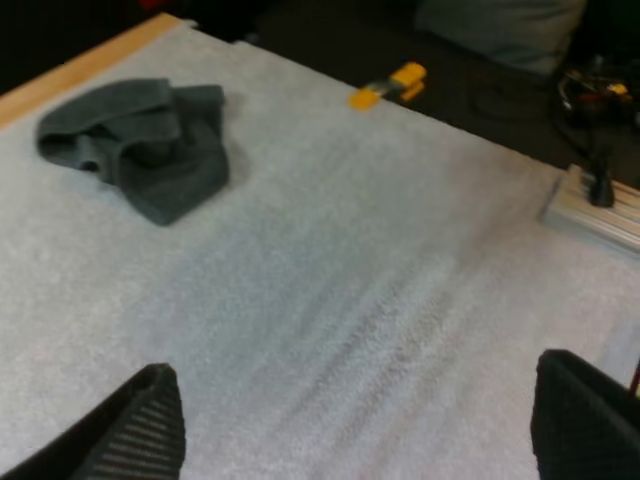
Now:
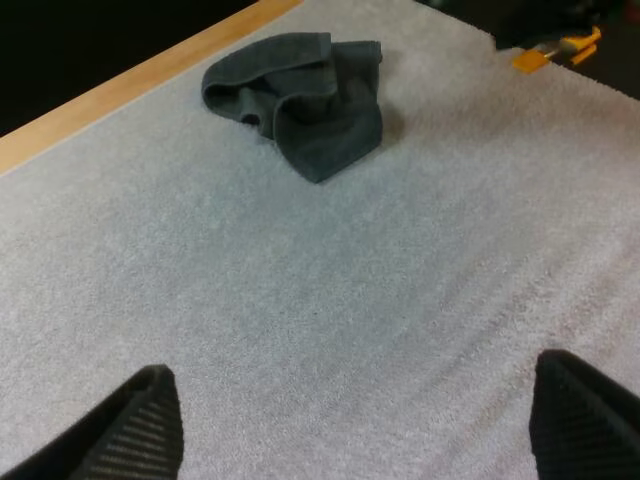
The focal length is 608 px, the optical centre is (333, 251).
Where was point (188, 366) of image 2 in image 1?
[33, 431]
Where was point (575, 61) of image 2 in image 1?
[405, 97]
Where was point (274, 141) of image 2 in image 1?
[117, 187]
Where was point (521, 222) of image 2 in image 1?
[366, 248]
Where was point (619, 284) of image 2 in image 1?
[455, 296]
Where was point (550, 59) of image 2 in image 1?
[382, 96]
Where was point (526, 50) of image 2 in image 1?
[360, 89]
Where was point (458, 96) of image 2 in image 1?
[300, 134]
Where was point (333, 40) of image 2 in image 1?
[174, 85]
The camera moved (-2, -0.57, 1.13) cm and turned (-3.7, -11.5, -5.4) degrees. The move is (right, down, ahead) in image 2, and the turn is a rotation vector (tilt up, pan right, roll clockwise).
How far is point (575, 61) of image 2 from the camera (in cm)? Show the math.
Match in image 1: (405, 97)
Lens distortion: small
Without the rotation = (405, 97) rotated by (3.7, 11.5, 5.4) degrees = (554, 60)
Parallax in x = 554 - 575 = -21 px
Pixels from centre = 554 - 333 = 221 px
Depth = (focal length · move right - pixels from centre · move ahead) / parallax = (608 · (-2) - 221 · 1.13) / (-21) = (-1216 - 249.73) / (-21) = -1465.73 / (-21) = 69.8 cm
